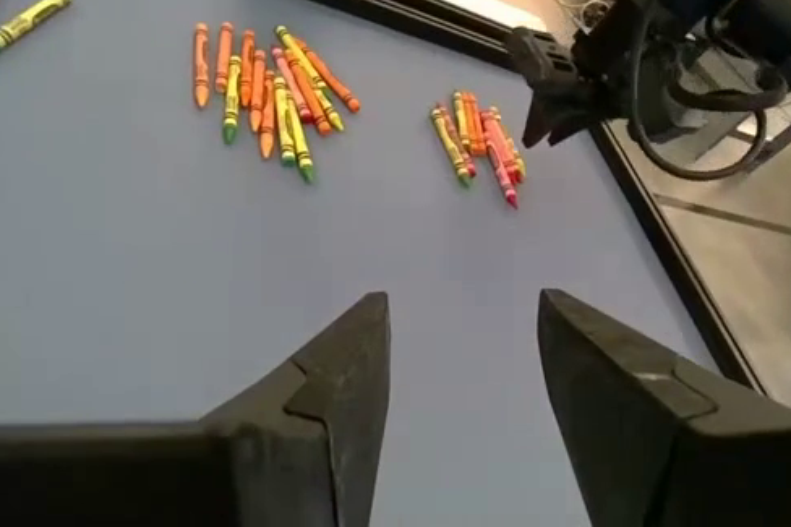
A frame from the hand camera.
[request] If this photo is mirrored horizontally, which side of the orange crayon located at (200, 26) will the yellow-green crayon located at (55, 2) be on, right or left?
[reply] right
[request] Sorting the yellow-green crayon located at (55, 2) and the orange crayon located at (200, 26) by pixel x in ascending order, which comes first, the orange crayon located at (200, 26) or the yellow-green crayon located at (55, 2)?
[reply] the yellow-green crayon
